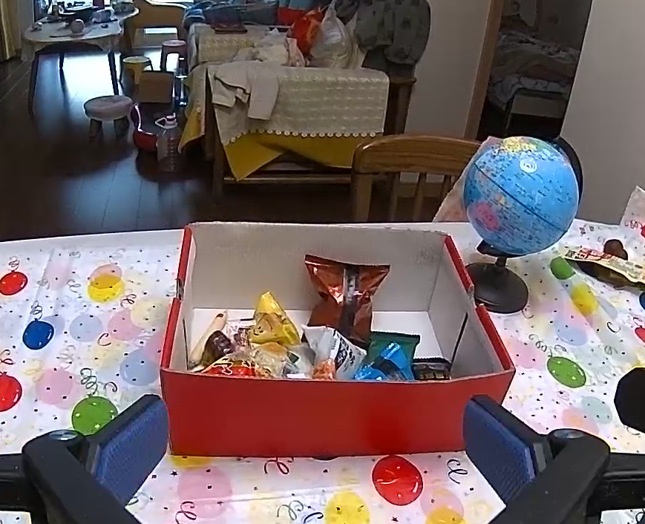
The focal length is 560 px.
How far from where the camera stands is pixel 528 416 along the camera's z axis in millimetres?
527

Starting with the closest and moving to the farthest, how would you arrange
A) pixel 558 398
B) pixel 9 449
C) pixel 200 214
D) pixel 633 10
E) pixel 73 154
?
1. pixel 9 449
2. pixel 558 398
3. pixel 633 10
4. pixel 200 214
5. pixel 73 154

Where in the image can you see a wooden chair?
[412, 174]

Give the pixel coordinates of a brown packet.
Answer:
(345,292)

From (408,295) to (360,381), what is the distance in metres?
0.251

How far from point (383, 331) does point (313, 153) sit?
1770mm

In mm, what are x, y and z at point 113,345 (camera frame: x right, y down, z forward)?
(-220, 88, 555)

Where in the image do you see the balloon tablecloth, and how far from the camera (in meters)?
(26, 348), 0.529 meters

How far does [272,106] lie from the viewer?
2.062 meters

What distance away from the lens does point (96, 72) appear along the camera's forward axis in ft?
12.508

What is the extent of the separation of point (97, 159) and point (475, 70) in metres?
1.892

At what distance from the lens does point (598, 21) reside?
3.815 feet

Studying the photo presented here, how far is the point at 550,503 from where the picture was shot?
0.073 metres

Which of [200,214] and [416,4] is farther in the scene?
[200,214]

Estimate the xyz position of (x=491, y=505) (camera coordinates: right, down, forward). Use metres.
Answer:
(0.148, 0.212, 0.437)

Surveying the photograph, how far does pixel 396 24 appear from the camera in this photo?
2086mm

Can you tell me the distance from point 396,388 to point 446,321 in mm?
193

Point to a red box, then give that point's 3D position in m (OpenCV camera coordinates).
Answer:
[334,418], at (0.010, 0.125, 0.432)

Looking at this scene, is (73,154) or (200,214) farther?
(73,154)

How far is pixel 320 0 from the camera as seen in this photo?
2.849m

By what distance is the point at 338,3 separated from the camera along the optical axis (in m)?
2.326
